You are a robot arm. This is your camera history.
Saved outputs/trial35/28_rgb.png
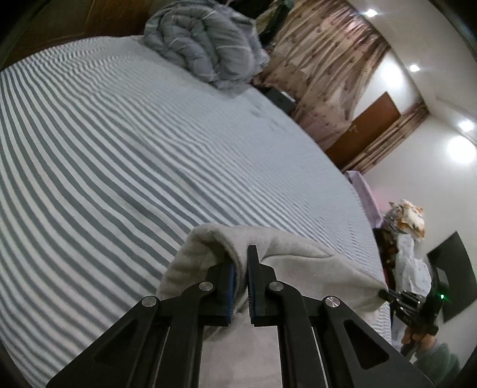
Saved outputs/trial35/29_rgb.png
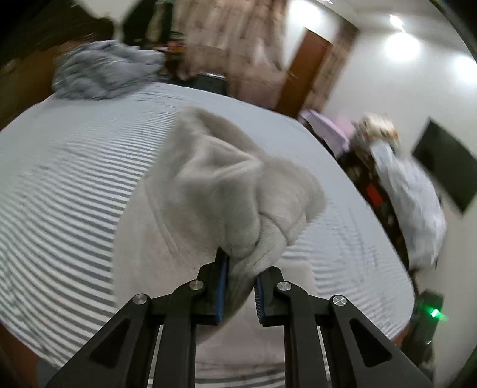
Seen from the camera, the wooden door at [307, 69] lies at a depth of 2520 millimetres.
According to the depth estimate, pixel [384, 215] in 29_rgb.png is 1190 millimetres from the camera.
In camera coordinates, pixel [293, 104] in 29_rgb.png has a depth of 3018 millimetres.
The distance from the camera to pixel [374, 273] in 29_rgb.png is 379 millimetres.
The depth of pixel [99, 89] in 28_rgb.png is 226 millimetres.
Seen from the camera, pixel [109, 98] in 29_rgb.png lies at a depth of 613 millimetres.
